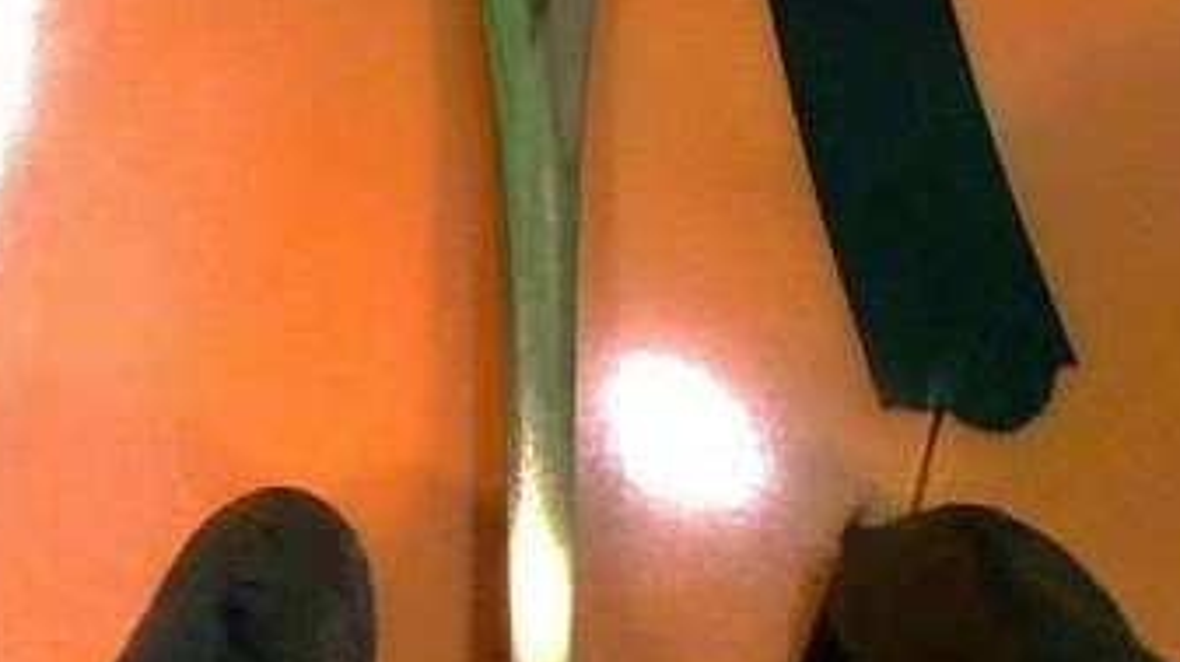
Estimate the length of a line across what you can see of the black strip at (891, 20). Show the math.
Actual span ≈ 1.5 cm
Edges: (781, 55), (952, 2)
Span in the image = √((952 − 781)² + (55 − 2)²) = 179 px
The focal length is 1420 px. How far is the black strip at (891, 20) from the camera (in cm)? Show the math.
Distance = focal length × actual span ÷ span in the image = 1420 × 1.5 ÷ 179 = 11.9 cm
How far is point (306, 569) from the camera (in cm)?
9.7
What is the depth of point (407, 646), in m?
0.106
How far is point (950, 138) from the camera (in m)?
0.113
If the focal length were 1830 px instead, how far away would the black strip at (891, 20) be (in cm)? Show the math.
Distance = focal length × actual span ÷ span in the image = 1830 × 1.5 ÷ 179 = 15.3 cm
